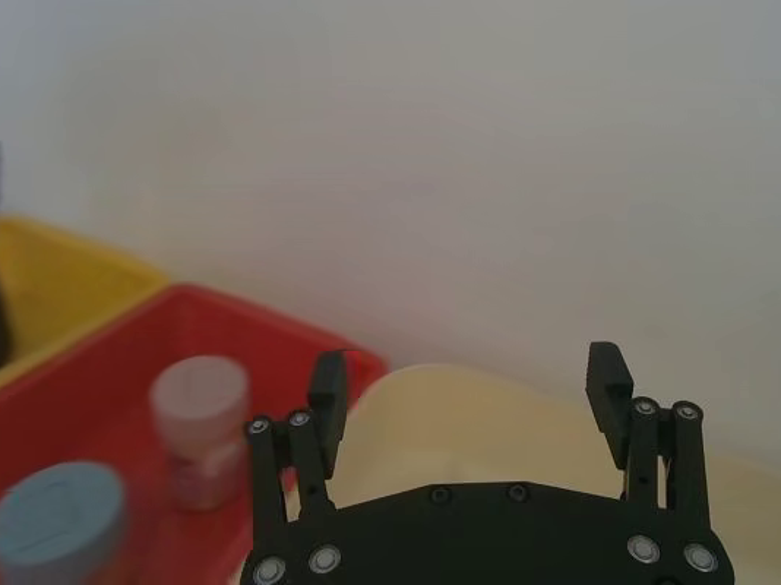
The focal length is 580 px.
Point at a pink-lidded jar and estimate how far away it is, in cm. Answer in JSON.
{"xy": [201, 398], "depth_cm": 31.5}
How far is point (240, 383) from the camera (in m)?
0.328
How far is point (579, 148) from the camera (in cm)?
36.1
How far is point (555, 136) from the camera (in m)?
0.364
